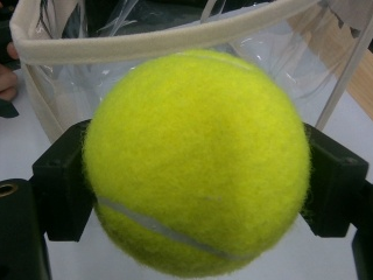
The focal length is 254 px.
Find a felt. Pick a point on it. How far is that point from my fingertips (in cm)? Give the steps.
Where the fingertips would meet: at (189, 159), depth ≈ 11.2 cm
Felt: at (197, 162), depth ≈ 6.2 cm
Forward = object depth − fingertip depth = 6.2 − 11.2 = -5.0 cm
Right of the fingertips ≈ -0.2 cm
Down from the fingertips ≈ -0.3 cm
Distance = √(forward² + right² + down²) = √((-5.0)² + (-0.2)² + (-0.3)²) = 5.0 cm
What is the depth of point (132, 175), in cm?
6.5
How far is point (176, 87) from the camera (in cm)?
6.7
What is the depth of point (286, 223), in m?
0.068
